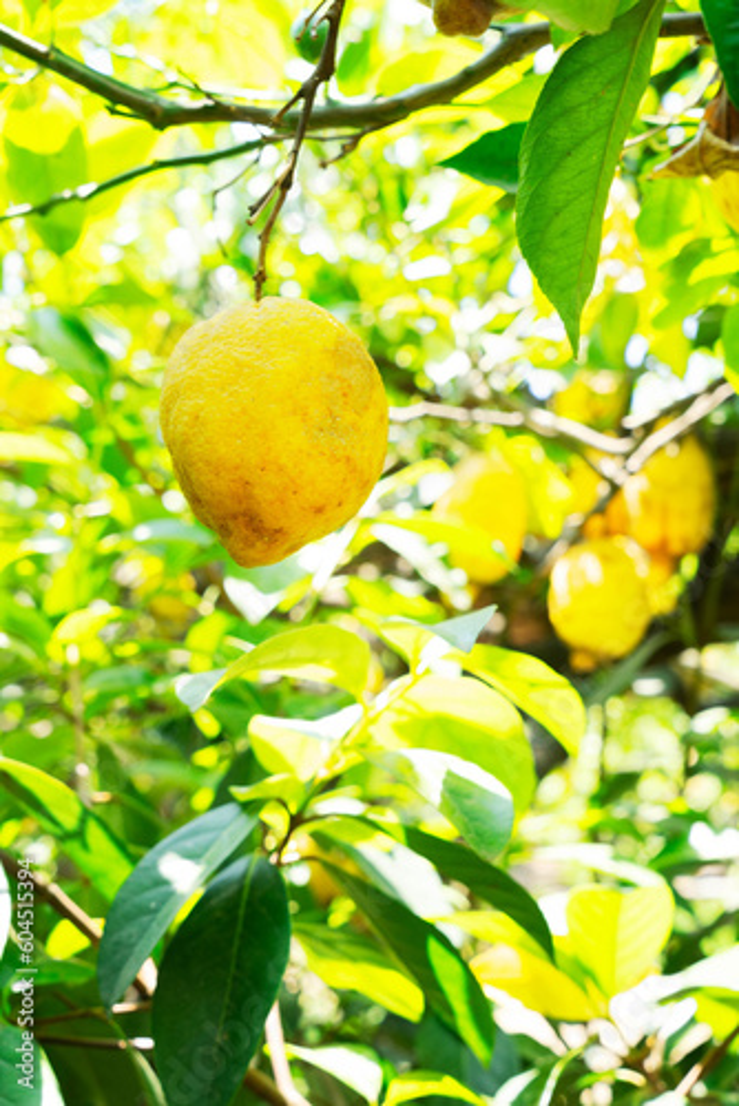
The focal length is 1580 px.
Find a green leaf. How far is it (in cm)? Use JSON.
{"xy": [164, 892], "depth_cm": 55.2}
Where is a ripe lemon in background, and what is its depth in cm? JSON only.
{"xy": [273, 425], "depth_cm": 51.6}
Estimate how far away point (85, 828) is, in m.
0.61
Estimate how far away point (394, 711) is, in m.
0.56
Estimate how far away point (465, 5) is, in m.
0.47
